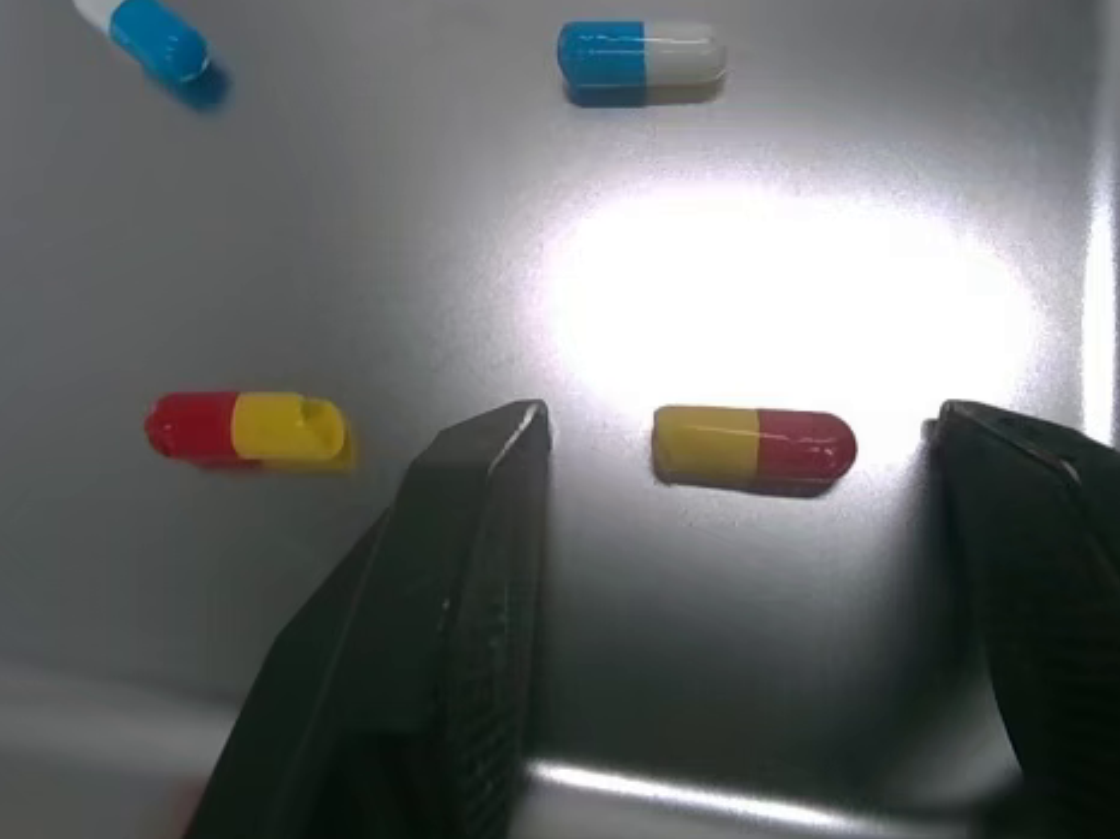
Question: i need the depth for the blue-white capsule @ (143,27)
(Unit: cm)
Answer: 11.4 cm

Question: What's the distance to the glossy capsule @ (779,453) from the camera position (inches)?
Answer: 3.9 in

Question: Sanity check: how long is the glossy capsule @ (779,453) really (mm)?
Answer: 21 mm

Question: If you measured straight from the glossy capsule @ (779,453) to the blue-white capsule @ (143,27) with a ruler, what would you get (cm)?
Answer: 9.1 cm

